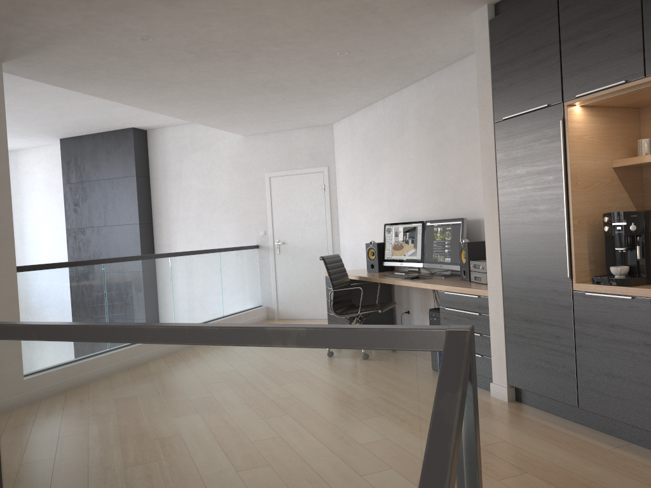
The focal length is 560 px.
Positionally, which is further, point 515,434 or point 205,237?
point 205,237

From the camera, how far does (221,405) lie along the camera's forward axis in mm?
1484

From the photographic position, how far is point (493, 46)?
3.77 m

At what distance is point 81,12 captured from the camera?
3.55 m

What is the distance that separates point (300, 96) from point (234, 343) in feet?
16.3

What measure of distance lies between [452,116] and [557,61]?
196 centimetres

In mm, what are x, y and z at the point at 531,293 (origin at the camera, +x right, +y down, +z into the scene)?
(1309, 318, 3589)

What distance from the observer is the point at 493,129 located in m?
3.82

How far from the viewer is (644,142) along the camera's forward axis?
3237 mm

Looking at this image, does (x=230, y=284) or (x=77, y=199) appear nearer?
(x=230, y=284)

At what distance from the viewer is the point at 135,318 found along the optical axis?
19.0 ft

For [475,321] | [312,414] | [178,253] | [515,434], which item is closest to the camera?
[312,414]

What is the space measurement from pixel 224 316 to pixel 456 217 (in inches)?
137

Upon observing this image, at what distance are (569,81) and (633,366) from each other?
5.24ft

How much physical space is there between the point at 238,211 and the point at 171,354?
6.89 metres

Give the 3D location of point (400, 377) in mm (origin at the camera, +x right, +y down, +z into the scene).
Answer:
(173, 308, 1297)

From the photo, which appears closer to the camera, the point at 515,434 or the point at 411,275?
the point at 515,434

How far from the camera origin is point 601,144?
11.0 feet

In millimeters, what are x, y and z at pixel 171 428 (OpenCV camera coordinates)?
(-424, 508, 1551)

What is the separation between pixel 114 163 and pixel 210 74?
14.3 feet

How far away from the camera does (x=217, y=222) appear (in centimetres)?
848

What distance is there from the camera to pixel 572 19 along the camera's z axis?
316 centimetres

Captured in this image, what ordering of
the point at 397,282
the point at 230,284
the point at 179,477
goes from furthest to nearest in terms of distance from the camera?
1. the point at 230,284
2. the point at 397,282
3. the point at 179,477
